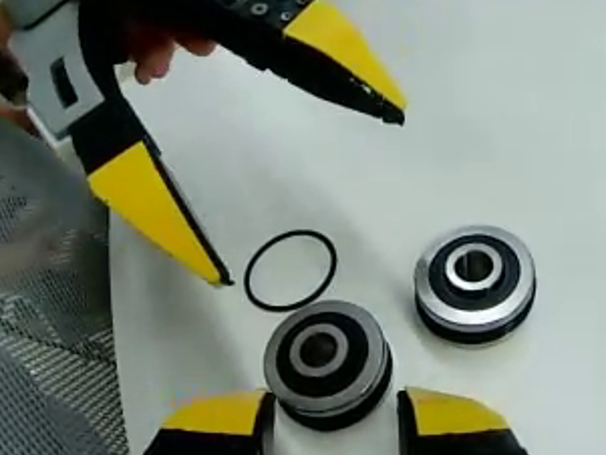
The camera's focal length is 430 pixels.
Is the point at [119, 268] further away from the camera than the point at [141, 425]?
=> yes
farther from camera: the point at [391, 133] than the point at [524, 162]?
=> yes
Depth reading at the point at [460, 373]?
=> about 5.1 inches
